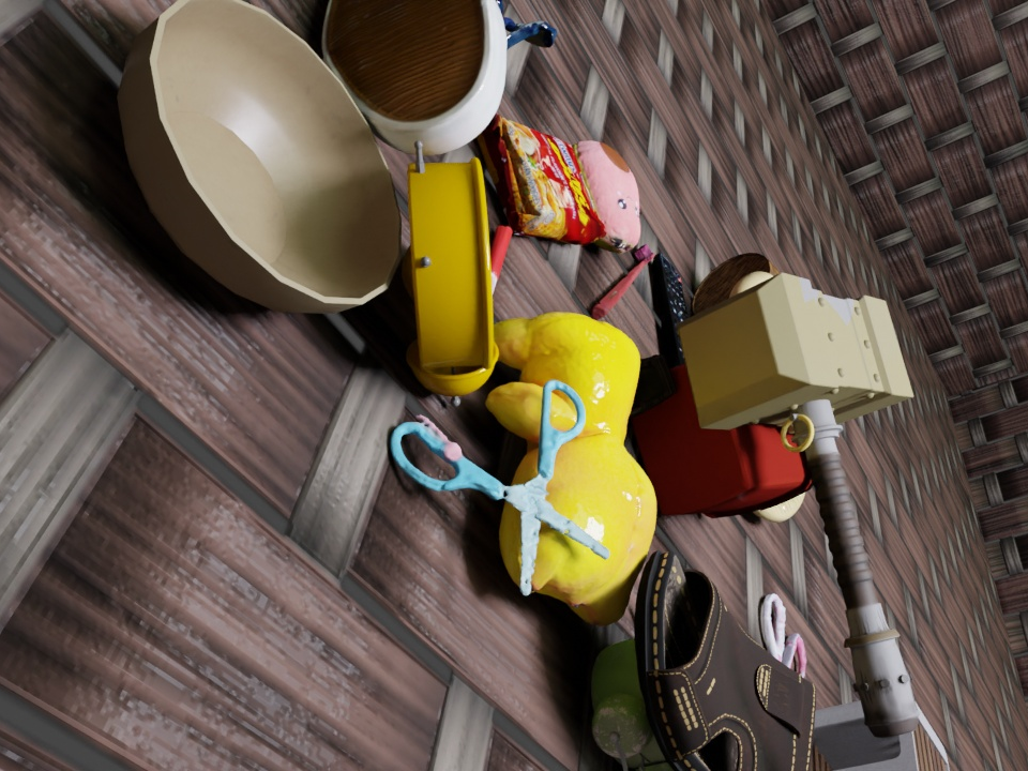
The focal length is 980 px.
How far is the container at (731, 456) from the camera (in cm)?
87.9
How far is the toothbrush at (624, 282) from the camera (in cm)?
90.7
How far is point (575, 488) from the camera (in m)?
0.582
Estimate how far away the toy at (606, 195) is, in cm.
88.3
